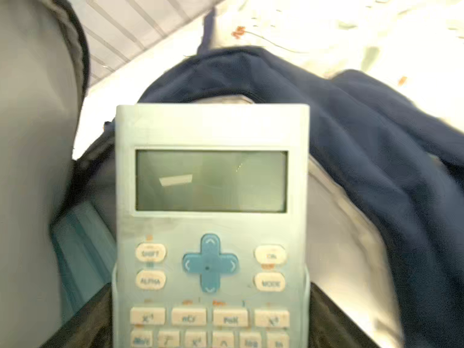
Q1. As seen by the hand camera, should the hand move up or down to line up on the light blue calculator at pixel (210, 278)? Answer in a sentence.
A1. That's a move up.

